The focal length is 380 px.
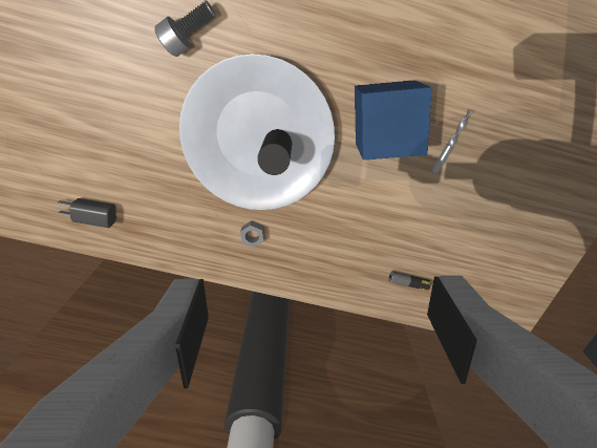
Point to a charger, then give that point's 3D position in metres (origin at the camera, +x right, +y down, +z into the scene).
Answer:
(90, 212), at (-0.232, -0.013, 0.427)

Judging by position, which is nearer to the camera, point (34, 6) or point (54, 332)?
point (34, 6)

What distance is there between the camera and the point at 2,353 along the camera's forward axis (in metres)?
1.643

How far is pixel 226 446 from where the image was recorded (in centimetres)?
56.8

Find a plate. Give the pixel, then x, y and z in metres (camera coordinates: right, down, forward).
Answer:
(241, 124), at (-0.059, -0.104, 0.399)

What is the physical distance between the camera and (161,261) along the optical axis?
480mm

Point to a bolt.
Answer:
(184, 28)

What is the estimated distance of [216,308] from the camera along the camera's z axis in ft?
2.711

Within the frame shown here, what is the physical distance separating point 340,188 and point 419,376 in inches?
21.85

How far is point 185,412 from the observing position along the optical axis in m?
0.598

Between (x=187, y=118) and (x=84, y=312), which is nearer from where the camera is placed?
(x=187, y=118)

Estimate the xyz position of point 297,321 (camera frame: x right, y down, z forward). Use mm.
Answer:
(-2, 219, 857)

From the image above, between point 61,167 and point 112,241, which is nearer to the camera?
point 61,167

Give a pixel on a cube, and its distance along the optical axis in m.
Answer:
(392,119), 0.340 m

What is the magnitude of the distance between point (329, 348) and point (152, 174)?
545 millimetres

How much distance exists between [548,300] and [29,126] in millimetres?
649

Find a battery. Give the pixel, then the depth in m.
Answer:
(409, 280), 0.471 m

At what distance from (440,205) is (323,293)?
0.181 meters

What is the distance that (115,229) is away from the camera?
46.1cm

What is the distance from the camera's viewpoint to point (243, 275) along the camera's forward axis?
0.487 meters

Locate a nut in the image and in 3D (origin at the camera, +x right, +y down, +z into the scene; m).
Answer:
[250, 239], at (-0.057, 0.019, 0.456)

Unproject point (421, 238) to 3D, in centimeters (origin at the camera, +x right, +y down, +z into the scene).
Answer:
(14.7, 1.8, 46.0)

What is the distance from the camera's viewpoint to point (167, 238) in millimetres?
466
